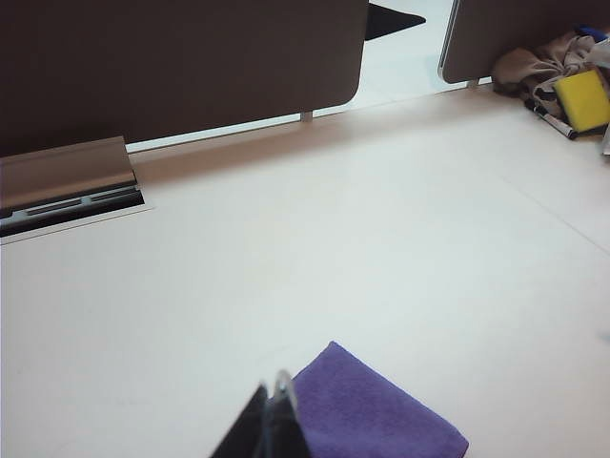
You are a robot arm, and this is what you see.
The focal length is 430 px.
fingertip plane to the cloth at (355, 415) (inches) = 7.1
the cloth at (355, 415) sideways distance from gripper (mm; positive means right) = 43
